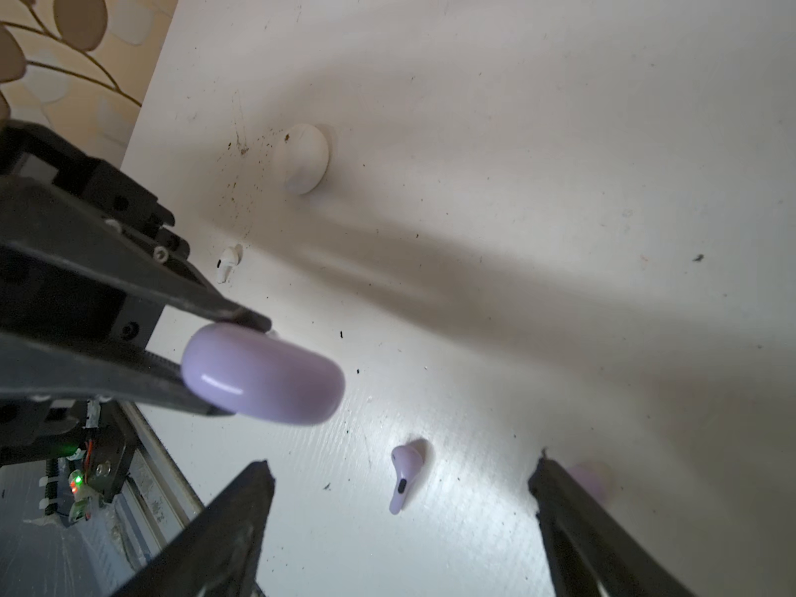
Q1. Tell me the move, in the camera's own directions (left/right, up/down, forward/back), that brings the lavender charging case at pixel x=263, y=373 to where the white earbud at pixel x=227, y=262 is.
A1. Left: 11.1 centimeters, up: 4.2 centimeters and forward: 19.4 centimeters.

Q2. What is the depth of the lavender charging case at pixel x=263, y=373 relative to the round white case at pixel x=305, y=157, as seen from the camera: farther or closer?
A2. Closer.

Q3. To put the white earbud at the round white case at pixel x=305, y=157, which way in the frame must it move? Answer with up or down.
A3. Up.

